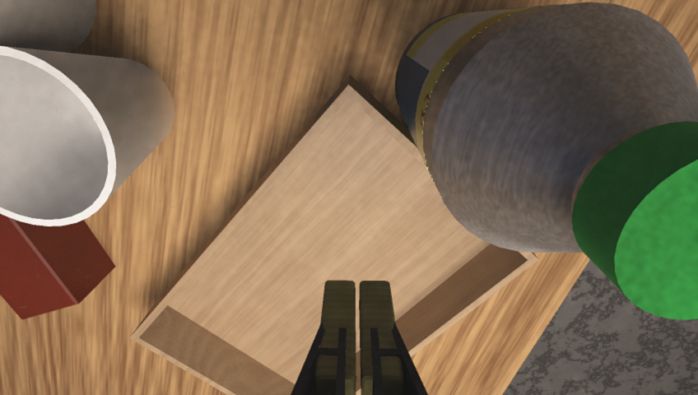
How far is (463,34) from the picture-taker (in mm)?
120

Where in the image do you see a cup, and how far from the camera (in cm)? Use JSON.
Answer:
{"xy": [67, 137], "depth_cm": 19.9}

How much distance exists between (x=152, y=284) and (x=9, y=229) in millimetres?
88

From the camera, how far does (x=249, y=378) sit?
0.904 ft

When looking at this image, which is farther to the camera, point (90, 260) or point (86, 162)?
point (90, 260)

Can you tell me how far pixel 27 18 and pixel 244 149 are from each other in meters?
0.108

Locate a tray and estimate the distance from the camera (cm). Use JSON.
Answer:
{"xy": [316, 239], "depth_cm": 24.7}

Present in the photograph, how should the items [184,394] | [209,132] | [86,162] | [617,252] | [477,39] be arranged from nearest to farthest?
[617,252] < [477,39] < [86,162] < [209,132] < [184,394]

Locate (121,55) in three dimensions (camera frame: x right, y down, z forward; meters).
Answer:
(-0.121, -0.076, 0.206)

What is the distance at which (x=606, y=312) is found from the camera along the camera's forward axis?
1.231m

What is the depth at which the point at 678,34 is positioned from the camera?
197 mm

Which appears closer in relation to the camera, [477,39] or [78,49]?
[477,39]

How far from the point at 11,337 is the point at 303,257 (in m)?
0.237

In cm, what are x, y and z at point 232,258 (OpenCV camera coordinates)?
(-7.6, 4.0, 25.4)

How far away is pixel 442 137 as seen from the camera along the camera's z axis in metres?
0.101

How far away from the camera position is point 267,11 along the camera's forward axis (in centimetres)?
19.6

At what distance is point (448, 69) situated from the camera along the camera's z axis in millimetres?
108

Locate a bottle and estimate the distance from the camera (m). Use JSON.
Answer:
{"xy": [555, 130], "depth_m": 0.077}

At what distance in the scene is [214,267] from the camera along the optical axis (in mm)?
258

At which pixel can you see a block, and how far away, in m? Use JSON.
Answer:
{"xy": [48, 266], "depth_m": 0.216}

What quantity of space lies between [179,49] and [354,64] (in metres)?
0.093
